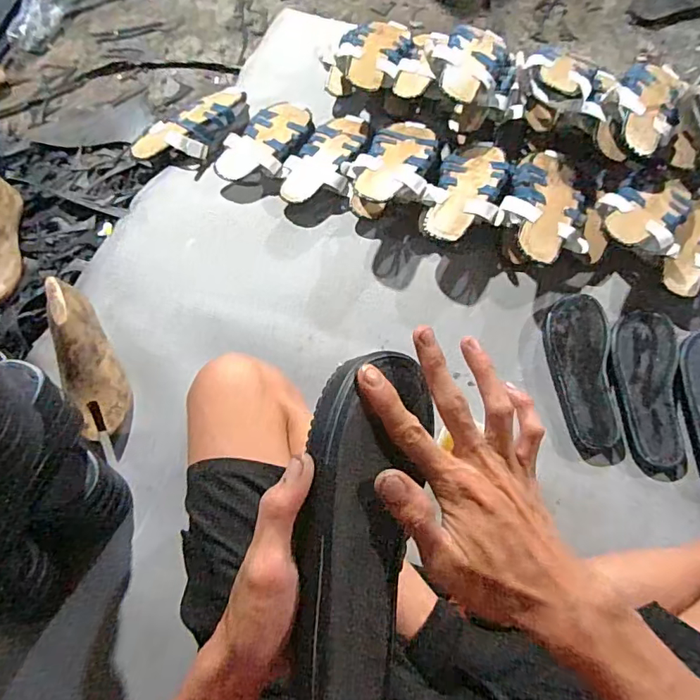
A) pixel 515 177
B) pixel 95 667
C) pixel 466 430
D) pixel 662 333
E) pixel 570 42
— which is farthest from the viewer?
pixel 570 42

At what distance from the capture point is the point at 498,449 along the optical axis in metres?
0.33

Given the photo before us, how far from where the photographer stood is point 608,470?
2.199ft

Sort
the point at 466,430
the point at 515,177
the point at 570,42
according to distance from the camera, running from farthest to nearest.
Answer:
the point at 570,42
the point at 515,177
the point at 466,430

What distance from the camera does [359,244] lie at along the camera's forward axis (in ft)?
2.63

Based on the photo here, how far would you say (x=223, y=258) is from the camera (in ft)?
2.62

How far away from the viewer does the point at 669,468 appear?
2.173ft

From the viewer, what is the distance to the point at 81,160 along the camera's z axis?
0.92 m

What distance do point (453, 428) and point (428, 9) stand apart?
3.379 ft

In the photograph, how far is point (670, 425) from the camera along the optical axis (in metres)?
0.68

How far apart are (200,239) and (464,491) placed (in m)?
0.65

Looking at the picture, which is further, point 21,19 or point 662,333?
point 21,19

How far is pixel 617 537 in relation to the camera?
0.64m

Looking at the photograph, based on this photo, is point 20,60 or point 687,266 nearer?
point 687,266

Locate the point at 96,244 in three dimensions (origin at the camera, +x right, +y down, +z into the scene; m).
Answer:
(-0.413, -0.171, 0.805)

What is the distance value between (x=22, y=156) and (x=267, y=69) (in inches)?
19.57

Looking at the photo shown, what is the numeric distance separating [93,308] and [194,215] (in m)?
0.22

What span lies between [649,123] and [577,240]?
0.666 ft

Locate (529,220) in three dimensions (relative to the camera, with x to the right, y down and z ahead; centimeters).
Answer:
(27.1, -19.5, 74.8)

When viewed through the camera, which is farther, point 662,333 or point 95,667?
point 662,333

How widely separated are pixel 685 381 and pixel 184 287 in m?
0.75

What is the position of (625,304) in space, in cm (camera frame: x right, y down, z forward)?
(43.0, -7.1, 77.4)

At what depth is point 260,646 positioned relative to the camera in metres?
0.27
